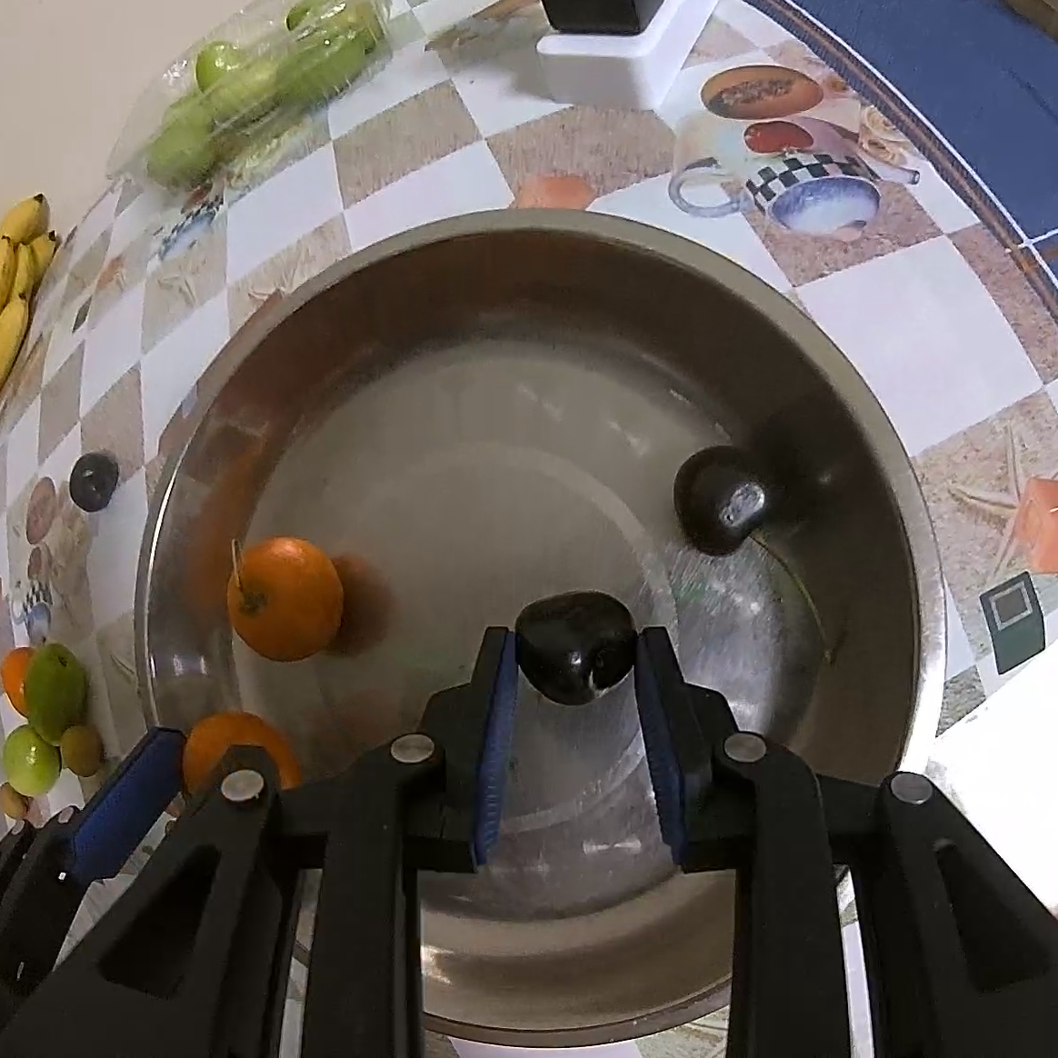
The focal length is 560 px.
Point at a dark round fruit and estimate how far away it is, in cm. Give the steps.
Position in the image: (573, 641)
Edge pixels: (575, 592), (575, 704)
Size in the image = 704 - 592 = 112 px
Physical size ≈ 2.5 cm
Depth = focal length · physical size / size in the image = 560 · 2.5 / 112 = 12.5 cm
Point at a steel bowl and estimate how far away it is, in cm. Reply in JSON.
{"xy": [478, 407], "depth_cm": 16.5}
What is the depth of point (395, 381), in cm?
17.1
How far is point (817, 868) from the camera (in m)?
0.05
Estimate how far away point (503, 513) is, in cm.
15.9
